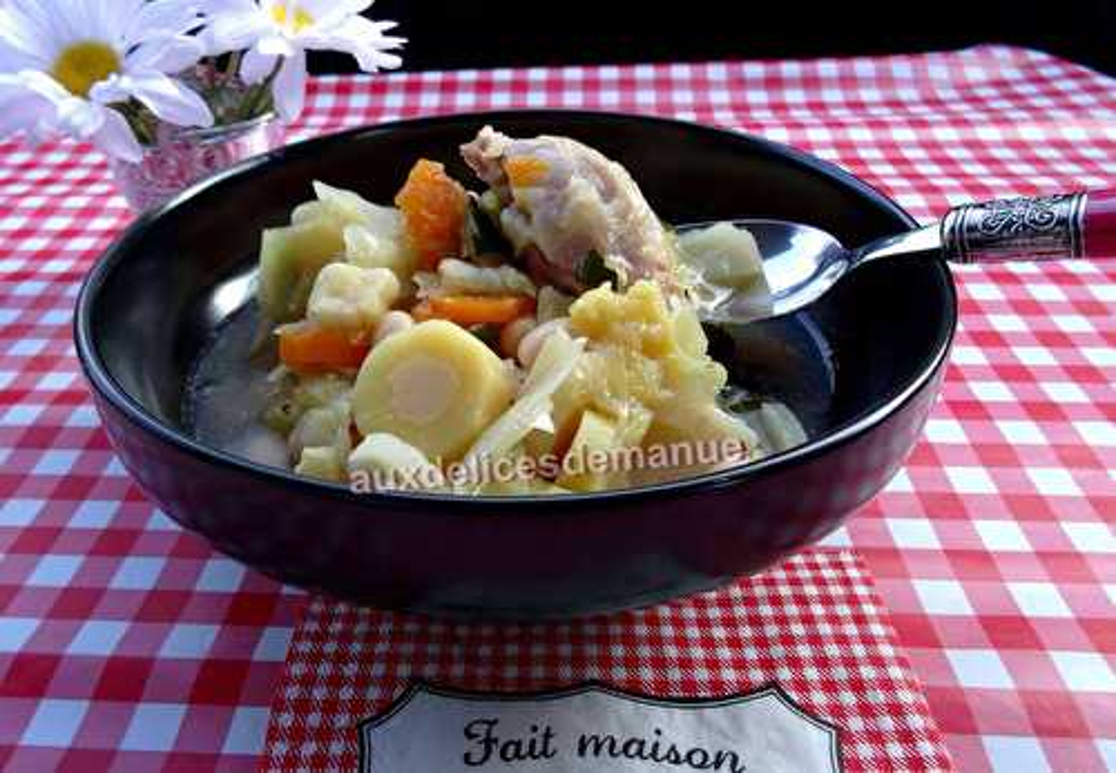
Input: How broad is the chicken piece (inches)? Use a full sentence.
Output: The real width of the chicken piece is roughly 1.4 in.
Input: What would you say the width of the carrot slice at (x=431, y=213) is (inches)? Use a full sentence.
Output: To fit around the carrot slice at (x=431, y=213), the fingers should spread 0.7 in.
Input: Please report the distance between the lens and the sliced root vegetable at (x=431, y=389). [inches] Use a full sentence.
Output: Relative to the camera, the sliced root vegetable at (x=431, y=389) sits at a depth of 14.6 in.
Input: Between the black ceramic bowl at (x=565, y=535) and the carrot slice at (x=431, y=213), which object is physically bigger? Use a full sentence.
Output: When the carrot slice at (x=431, y=213) is compared to the black ceramic bowl at (x=565, y=535), the one with the greater longest dimension is the black ceramic bowl.
